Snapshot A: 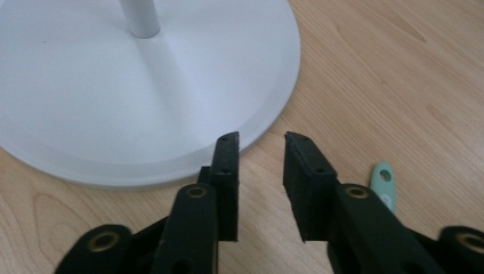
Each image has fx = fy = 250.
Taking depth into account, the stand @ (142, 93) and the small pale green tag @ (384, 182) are 153mm apart.
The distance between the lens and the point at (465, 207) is 152mm.
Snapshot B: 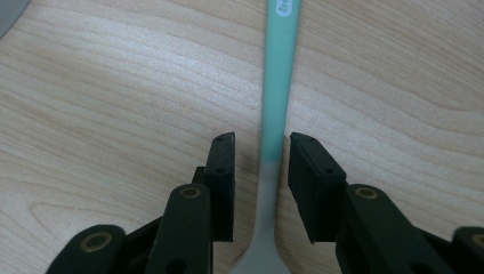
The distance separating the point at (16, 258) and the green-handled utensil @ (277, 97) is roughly 145mm.
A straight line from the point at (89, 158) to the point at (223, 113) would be 67mm long.
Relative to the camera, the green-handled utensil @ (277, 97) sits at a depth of 111mm.
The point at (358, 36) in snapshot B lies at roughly 114mm from the camera.
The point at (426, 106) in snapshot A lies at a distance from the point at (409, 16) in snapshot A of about 88mm.
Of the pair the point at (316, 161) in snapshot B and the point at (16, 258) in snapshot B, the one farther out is the point at (16, 258) in snapshot B.
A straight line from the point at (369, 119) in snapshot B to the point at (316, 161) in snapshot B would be 54mm long.
